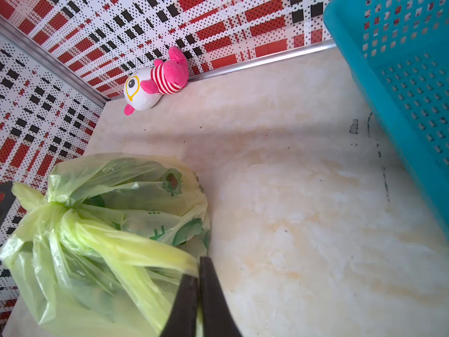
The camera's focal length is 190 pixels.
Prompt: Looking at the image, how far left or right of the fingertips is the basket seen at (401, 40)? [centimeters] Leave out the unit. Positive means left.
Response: -27.8

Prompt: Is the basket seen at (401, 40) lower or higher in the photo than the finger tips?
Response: Higher

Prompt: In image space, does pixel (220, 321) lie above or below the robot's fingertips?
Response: Below

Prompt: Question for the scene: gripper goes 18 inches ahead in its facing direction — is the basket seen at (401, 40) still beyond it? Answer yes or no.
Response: No

